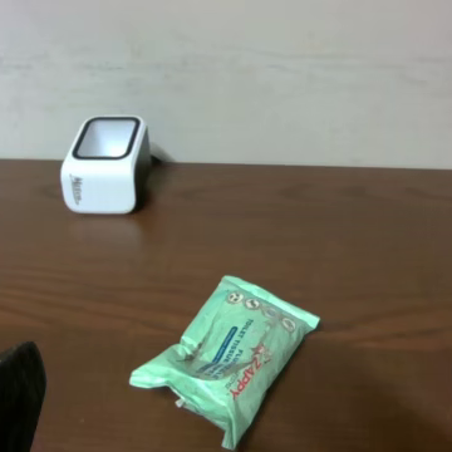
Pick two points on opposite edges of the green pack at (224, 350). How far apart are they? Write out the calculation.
True size ≈ 7.0 cm
Edge pixels: (188, 326), (271, 382)
Apparent size = √((271 - 188)² + (382 - 326)²) = 100 px
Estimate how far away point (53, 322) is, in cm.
34.0
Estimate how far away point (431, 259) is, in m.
0.41
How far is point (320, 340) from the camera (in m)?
0.32
